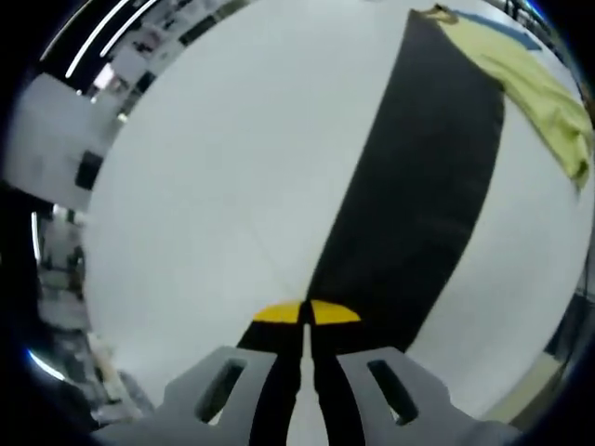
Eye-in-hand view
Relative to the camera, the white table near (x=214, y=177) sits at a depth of 19 centimeters.
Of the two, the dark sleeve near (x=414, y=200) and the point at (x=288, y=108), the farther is the point at (x=288, y=108).
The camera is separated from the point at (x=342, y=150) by 15 centimeters.
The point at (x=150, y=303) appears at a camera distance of 20 centimeters.
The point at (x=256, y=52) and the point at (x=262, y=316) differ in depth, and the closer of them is the point at (x=262, y=316).
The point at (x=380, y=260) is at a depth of 12 centimeters.
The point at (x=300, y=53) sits 20 centimeters from the camera.
